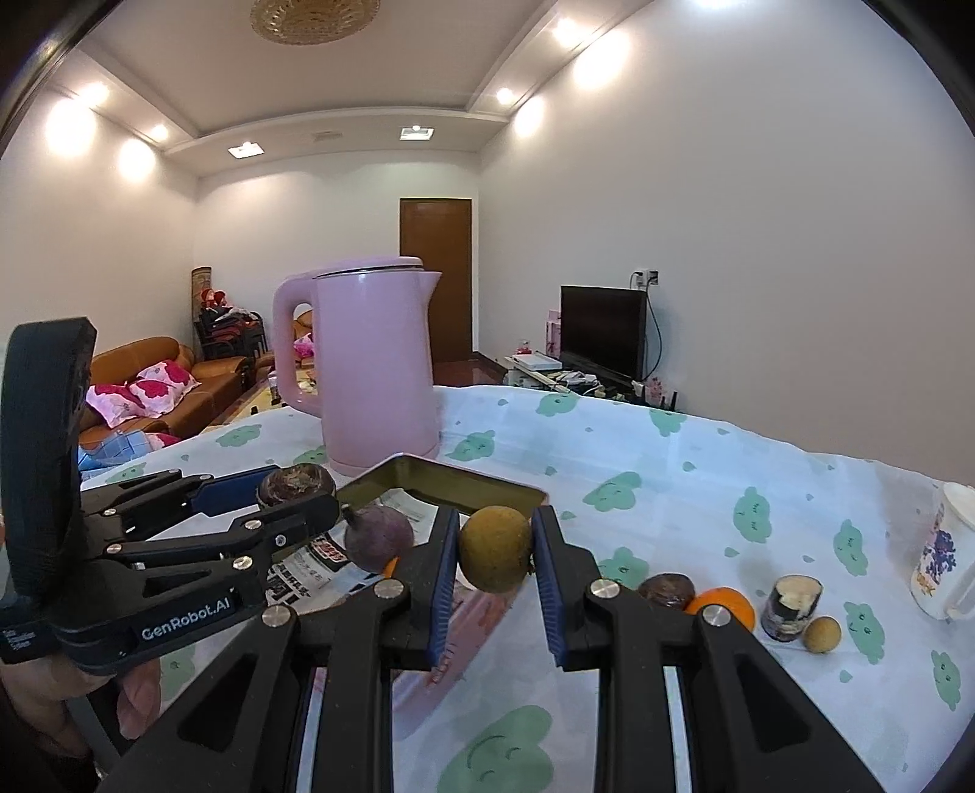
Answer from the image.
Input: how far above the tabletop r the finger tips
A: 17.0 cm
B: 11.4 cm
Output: B
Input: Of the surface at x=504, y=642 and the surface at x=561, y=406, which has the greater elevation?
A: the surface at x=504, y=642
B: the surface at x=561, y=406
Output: B
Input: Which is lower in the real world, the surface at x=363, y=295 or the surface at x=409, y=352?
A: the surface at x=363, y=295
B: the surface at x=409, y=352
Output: B
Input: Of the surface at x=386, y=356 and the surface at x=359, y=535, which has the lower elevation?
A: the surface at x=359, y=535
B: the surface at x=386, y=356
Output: A
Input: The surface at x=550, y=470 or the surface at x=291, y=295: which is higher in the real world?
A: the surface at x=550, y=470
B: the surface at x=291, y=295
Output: B
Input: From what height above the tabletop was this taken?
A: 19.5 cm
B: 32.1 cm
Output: A
